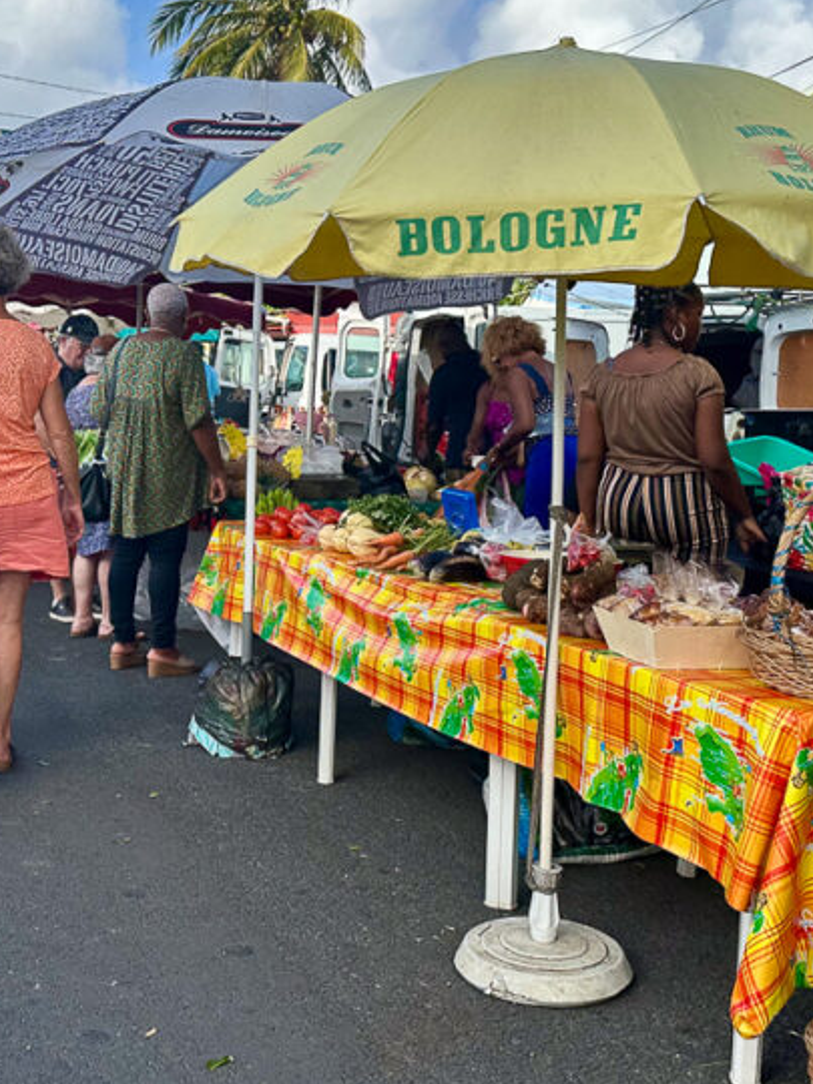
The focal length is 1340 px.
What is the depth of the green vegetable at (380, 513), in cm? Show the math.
Edge pixels: (348, 514), (420, 510)
Actual size ≈ 31.2 cm
Size in the image = √((420 − 348)² + (514 − 510)²) = 72 px
Distance from the camera = focal length × actual size / size in the image = 1340 × 31.2 / 72 = 580.7 cm
